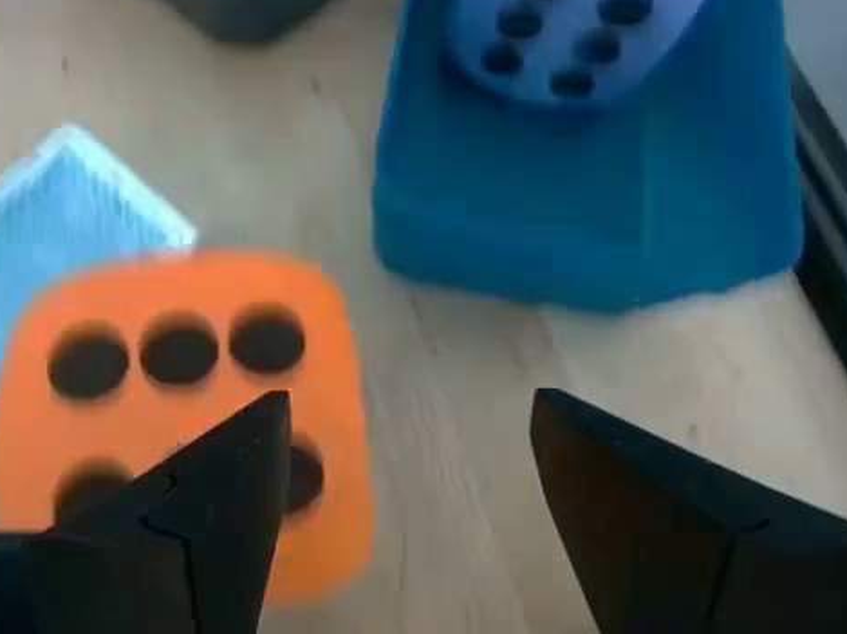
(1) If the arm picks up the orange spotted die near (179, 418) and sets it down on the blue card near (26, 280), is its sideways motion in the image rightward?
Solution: no
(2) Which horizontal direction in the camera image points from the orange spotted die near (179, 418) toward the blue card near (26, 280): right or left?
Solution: left
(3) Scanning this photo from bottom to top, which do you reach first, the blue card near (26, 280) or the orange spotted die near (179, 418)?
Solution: the orange spotted die
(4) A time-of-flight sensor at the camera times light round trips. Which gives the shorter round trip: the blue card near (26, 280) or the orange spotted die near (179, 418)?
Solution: the orange spotted die
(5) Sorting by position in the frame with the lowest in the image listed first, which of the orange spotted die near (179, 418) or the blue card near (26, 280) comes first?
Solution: the orange spotted die
